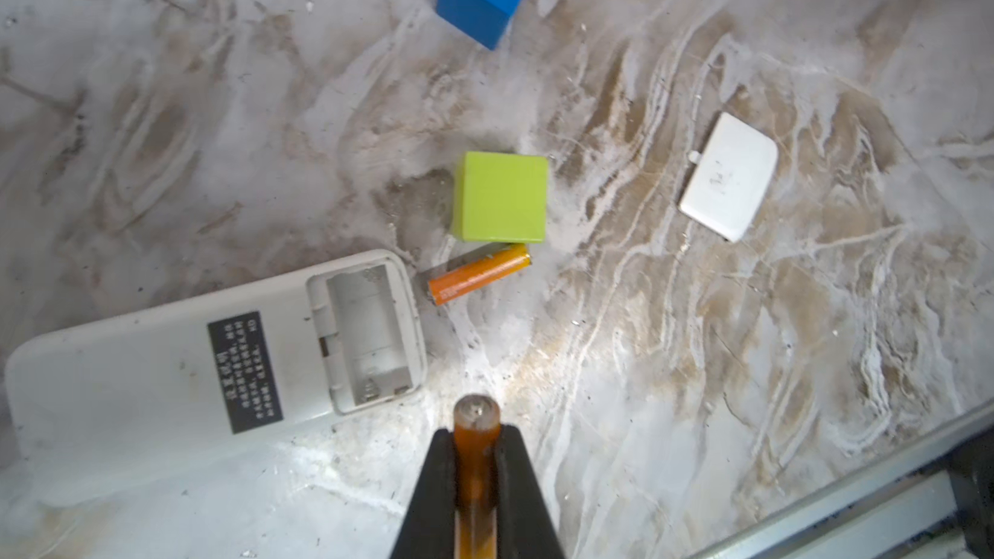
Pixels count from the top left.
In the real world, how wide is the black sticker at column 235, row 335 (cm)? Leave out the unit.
1.7
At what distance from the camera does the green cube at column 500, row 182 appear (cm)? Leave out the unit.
14.4
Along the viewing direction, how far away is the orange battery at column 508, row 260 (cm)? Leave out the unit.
16.5
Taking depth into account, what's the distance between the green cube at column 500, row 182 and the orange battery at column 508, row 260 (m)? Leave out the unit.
0.035
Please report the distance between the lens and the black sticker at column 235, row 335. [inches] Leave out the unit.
5.5
